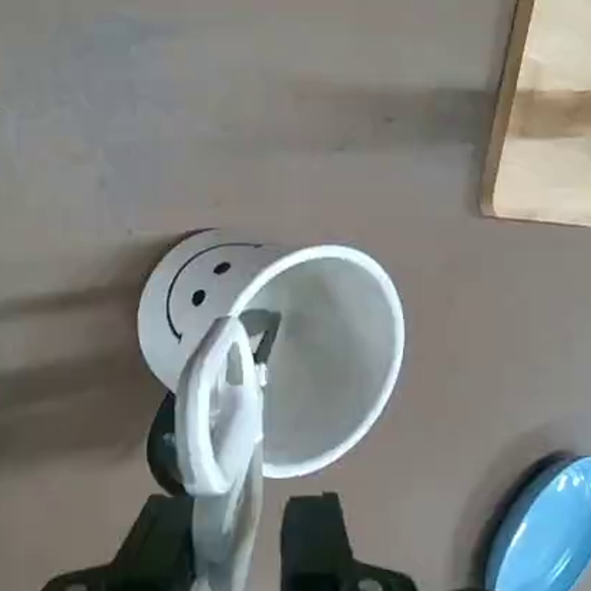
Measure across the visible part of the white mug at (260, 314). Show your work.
Actual size ≈ 12.1 cm
Edges: (181, 242), (376, 419)
Apparent size = sqrt((376 - 181)^2 + (419 - 242)^2) = 263 px
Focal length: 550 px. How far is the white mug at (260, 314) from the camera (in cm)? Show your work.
Distance = focal length * actual size / apparent size = 550 * 12.1 / 263 = 25.3 cm
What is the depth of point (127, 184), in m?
0.242
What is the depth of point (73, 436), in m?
0.262
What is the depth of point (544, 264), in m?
0.438
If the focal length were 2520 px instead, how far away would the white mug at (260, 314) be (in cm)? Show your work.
Distance = focal length * actual size / apparent size = 2520 * 12.1 / 263 = 115.9 cm
